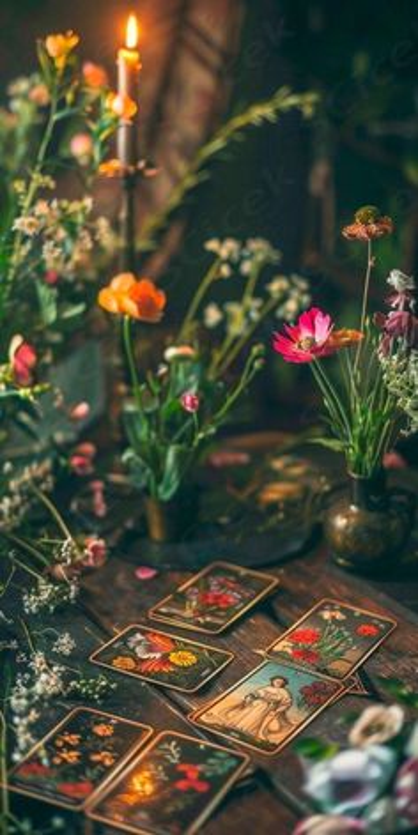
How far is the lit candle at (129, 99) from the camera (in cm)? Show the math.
Opposite edges: (129, 14), (128, 165)
Real size ≈ 21.8 cm
Size in the image = √((129 - 128)² + (165 - 14)²) = 151 px
Focal length ≈ 1230 px
Distance from the camera = focal length × real size / size in the image = 1230 × 21.8 / 151 = 177.6 cm
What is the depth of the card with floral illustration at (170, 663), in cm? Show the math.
Opposite edges: (90, 660), (233, 657)
Real size ≈ 18.6 cm
Size in the image = √((233 - 90)² + (660 - 657)²) = 143 px
Distance from the camera = focal length × real size / size in the image = 1230 × 18.6 / 143 = 160.0 cm
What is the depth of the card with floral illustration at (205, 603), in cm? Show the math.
Opposite edges: (148, 615), (278, 579)
Real size ≈ 18.9 cm
Size in the image = √((278 - 148)² + (615 - 579)²) = 135 px
Distance from the camera = focal length × real size / size in the image = 1230 × 18.9 / 135 = 172.2 cm
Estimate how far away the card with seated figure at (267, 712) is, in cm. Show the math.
Opposite edges: (191, 719), (342, 684)
Real size ≈ 18.9 cm
Size in the image = √((342 - 191)² + (719 - 684)²) = 155 px
Distance from the camera = focal length × real size / size in the image = 1230 × 18.9 / 155 = 150.0 cm
